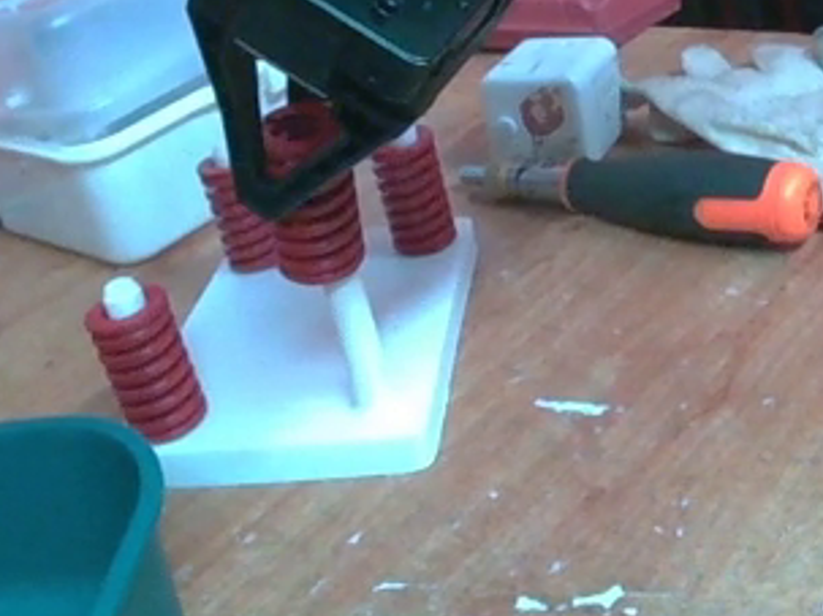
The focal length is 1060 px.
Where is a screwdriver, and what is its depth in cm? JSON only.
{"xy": [707, 196], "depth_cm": 44.5}
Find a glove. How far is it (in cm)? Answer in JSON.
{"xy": [780, 107], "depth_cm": 53.0}
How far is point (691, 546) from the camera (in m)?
0.310
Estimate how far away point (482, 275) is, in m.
0.476
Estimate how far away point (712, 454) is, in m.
0.343
